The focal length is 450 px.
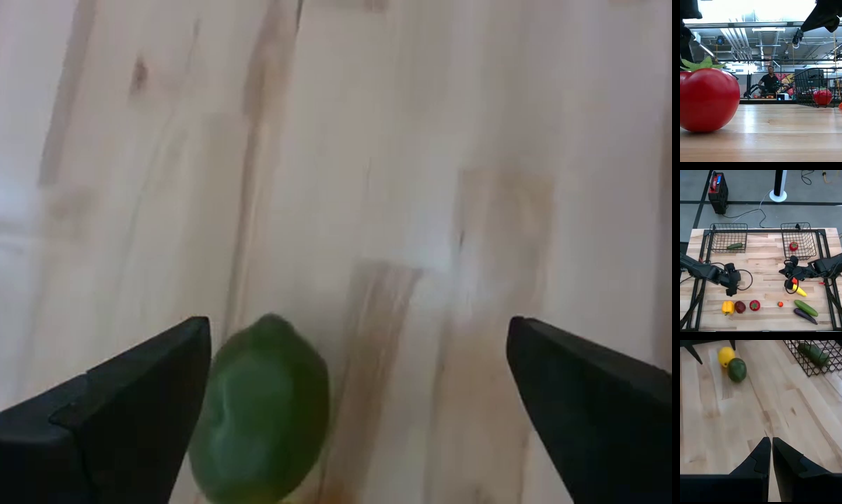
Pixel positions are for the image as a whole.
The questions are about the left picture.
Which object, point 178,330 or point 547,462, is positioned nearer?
point 178,330

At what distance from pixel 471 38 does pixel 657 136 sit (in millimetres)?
96

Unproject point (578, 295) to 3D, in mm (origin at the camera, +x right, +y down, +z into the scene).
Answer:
(106, 19, 201)

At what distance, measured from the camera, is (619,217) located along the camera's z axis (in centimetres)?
20.4

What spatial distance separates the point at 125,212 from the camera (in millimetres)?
231

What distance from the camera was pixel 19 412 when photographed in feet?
0.200

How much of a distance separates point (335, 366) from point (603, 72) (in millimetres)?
185

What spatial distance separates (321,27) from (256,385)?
0.180 meters

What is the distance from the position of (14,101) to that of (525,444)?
0.316 meters

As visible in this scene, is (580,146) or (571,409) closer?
(571,409)

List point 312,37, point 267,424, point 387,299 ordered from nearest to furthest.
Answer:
point 267,424
point 387,299
point 312,37

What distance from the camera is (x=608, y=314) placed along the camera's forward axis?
0.653 ft

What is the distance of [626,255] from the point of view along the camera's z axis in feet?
0.662

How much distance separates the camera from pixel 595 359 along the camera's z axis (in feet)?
0.269

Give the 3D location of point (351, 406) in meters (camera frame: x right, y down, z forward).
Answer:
(0.007, 0.070, 0.204)

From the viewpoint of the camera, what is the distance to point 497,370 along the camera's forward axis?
200 millimetres

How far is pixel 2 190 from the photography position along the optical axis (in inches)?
9.46
